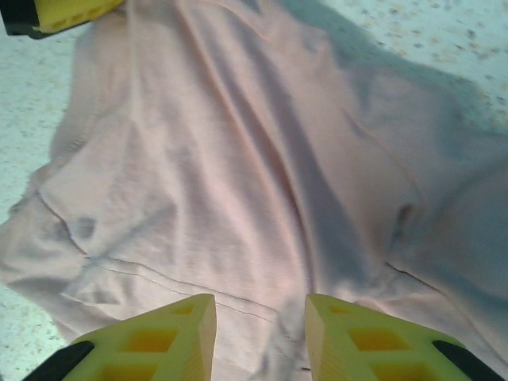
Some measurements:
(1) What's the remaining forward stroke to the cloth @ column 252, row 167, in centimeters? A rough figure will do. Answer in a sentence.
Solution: Along the gripper's pointing direction, the cloth @ column 252, row 167 lies ahead of the fingertips by 8 cm.
